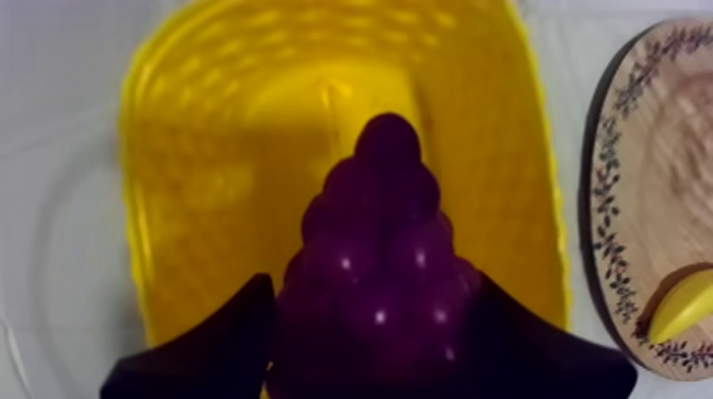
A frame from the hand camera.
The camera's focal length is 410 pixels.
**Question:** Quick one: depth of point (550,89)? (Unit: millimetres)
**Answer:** 267

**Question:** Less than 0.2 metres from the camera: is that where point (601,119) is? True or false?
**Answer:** False.

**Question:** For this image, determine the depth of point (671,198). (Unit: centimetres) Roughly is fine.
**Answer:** 26

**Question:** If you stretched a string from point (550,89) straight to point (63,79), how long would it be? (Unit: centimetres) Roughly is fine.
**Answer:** 41

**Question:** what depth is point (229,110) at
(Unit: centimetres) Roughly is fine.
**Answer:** 26

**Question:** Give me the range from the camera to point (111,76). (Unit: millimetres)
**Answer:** 284

